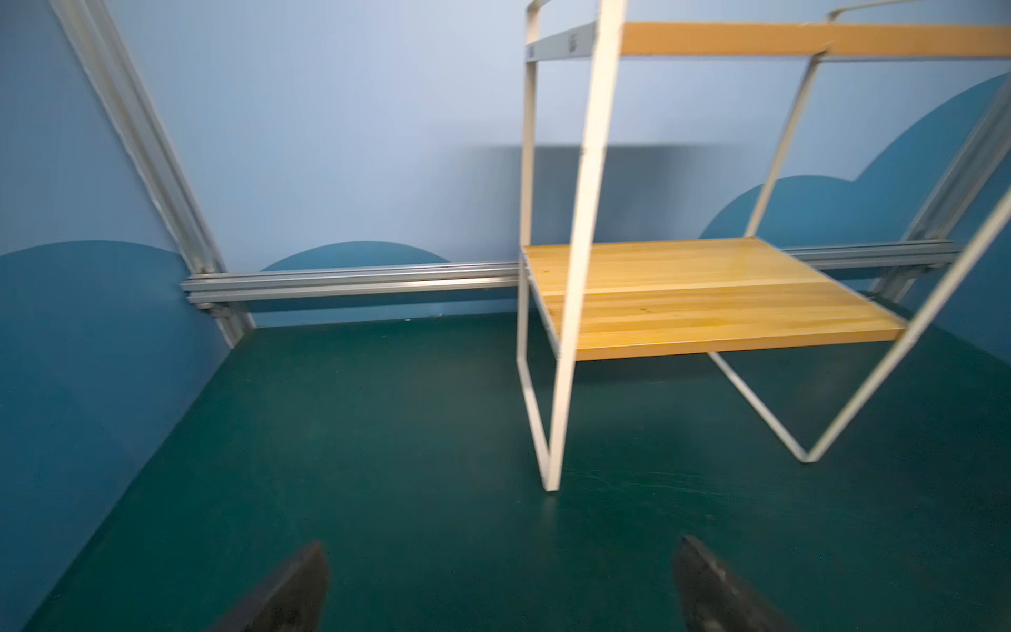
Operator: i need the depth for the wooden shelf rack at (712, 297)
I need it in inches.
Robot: Roughly 12.1 inches.
